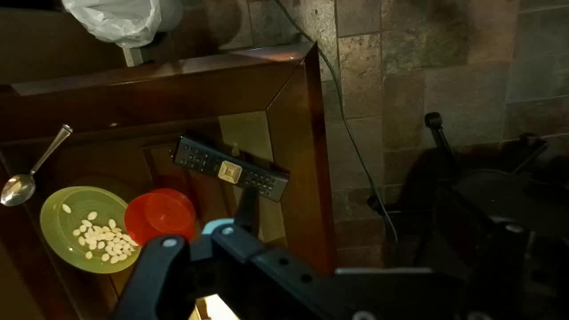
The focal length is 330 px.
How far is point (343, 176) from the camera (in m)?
1.457
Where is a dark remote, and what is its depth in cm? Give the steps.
Position in the image: (231, 171)
Edge pixels: (177, 148), (283, 189)
Apparent span = sqrt((283 - 177)**2 + (189 - 148)**2) = 114 px
True span ~ 18.3 cm
Distance = focal length * true span / apparent span = 330 * 18.3 / 114 = 53.0 cm
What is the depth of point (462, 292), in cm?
7.7
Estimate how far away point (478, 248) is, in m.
0.120
